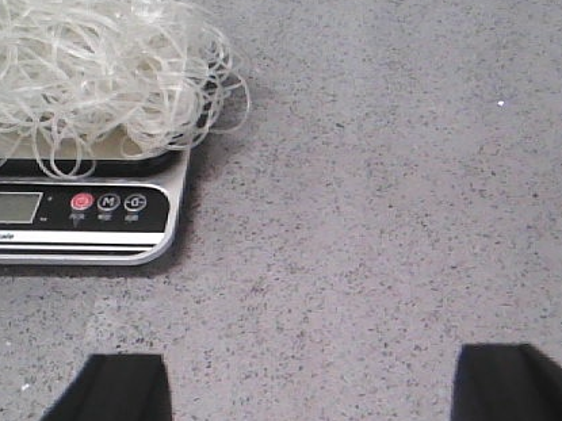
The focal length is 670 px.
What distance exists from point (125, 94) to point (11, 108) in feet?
0.222

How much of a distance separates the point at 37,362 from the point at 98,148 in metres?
0.119

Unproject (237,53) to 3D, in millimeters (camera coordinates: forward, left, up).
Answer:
(484, 31, 113)

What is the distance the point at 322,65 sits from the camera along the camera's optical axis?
473 millimetres

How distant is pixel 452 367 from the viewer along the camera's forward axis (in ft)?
1.039

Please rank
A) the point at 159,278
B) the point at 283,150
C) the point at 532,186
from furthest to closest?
the point at 283,150 > the point at 532,186 > the point at 159,278

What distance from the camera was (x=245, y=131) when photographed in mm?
430

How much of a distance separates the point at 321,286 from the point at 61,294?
137 mm

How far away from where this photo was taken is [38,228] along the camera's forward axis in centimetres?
35.7

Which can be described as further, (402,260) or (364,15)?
(364,15)

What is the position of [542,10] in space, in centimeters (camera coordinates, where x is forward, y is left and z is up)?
(50.6, -19.8, 15.2)

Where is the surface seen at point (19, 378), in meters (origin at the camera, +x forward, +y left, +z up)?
(0.324, 0.125, -0.080)

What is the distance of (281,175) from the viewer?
0.403m

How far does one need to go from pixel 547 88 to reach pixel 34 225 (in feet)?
1.093

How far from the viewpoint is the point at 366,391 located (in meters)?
0.310

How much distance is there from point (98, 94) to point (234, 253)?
110 millimetres

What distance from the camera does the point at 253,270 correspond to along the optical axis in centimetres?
35.8

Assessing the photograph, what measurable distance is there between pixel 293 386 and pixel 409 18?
31.3 centimetres

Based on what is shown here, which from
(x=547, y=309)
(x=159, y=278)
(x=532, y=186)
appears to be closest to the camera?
(x=547, y=309)

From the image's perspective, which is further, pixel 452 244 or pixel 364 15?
pixel 364 15

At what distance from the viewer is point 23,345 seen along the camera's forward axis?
335 mm

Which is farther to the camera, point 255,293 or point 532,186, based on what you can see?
point 532,186

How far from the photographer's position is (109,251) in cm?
34.5
